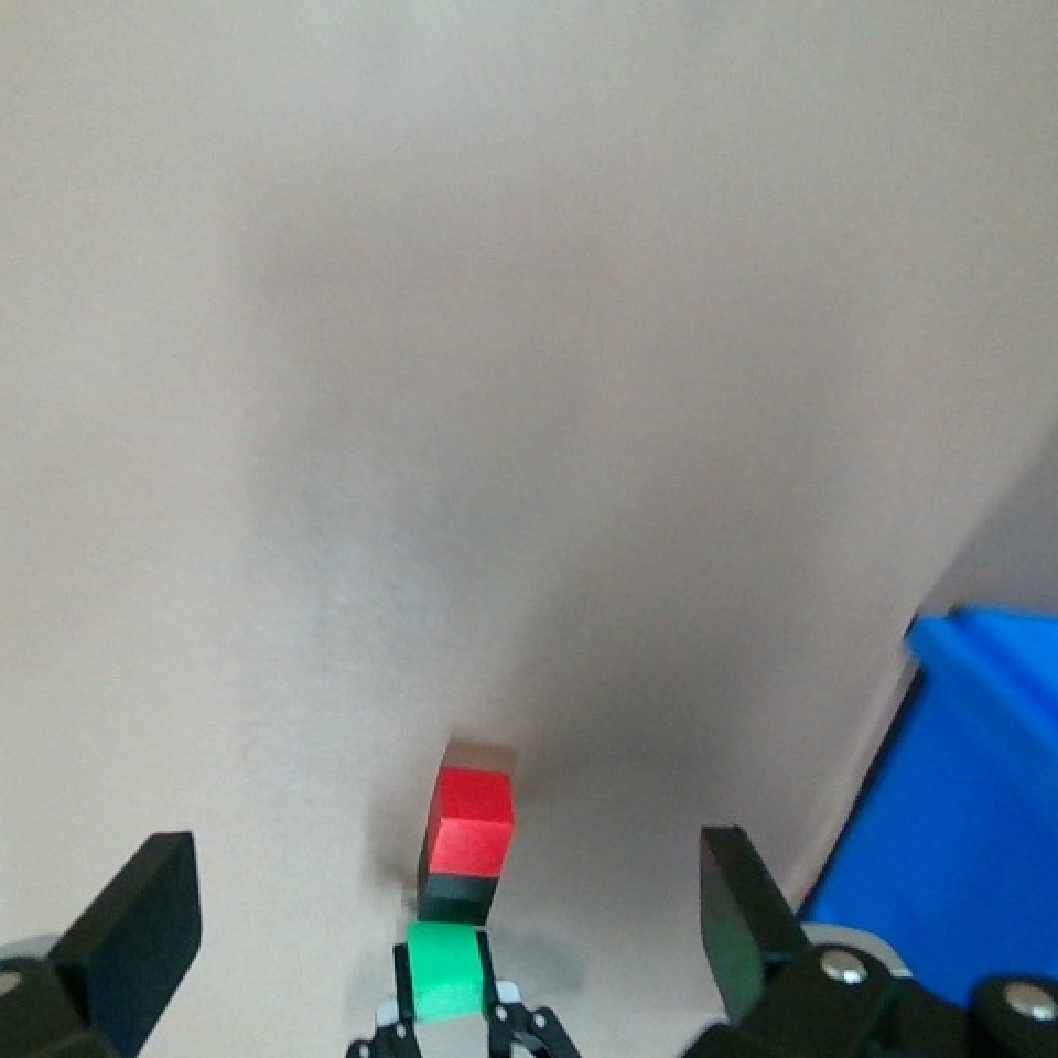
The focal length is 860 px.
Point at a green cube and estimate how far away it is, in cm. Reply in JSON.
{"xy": [444, 953], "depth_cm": 43.3}
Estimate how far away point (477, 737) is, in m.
0.428
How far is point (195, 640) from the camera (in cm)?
39.0
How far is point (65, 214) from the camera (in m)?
0.304
